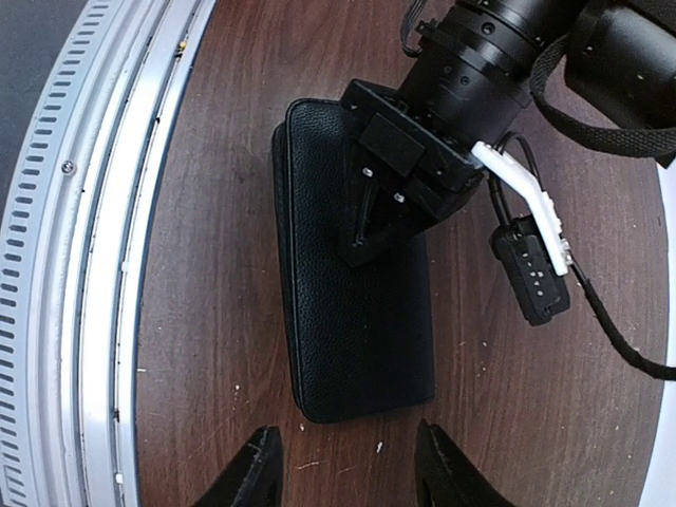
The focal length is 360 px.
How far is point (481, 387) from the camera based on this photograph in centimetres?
28.3

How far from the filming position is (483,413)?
0.28m

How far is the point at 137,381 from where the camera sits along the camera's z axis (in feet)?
0.68

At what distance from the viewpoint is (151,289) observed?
0.724 feet

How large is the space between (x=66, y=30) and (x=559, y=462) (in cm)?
66.5

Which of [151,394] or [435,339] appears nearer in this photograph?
[151,394]

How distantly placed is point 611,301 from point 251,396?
414 millimetres

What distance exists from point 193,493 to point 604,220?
0.52 metres

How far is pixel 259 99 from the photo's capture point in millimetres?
260

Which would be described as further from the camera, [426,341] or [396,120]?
[426,341]

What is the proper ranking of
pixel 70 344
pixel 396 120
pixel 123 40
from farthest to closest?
pixel 123 40 → pixel 70 344 → pixel 396 120

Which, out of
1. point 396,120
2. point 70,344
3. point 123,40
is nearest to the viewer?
point 396,120

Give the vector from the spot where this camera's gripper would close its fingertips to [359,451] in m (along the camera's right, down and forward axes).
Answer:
(0.011, 0.099, 0.153)

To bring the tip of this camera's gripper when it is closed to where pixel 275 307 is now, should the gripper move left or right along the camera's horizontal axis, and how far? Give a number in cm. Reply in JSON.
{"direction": "left", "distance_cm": 4.9}

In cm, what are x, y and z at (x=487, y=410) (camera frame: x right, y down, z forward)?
(12.9, 14.2, 28.2)

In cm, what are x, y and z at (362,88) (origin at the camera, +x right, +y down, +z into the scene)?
(0.8, -6.9, 14.1)

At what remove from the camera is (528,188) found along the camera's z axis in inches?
5.79

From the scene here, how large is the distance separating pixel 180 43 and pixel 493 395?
0.41 m

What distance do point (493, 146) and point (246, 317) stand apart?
0.19m

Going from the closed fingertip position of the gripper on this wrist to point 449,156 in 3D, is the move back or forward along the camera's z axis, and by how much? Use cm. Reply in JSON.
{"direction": "forward", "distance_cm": 4.0}

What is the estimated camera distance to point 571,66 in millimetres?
111

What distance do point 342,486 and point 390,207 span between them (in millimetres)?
212

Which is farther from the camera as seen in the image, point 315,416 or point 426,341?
point 426,341

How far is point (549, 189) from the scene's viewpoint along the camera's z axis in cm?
33.9

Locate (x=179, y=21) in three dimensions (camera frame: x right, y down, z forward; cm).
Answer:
(-14.4, -20.2, 24.7)

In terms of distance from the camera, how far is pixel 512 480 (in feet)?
0.93

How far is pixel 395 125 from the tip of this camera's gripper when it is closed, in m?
0.12
